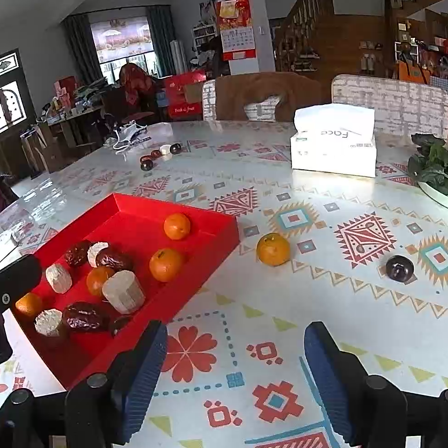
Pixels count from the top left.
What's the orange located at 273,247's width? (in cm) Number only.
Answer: 3.3
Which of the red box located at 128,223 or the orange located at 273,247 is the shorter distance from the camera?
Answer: orange
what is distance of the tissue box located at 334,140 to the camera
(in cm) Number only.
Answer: 38.7
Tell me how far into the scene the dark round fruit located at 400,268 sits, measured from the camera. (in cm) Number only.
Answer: 22.4
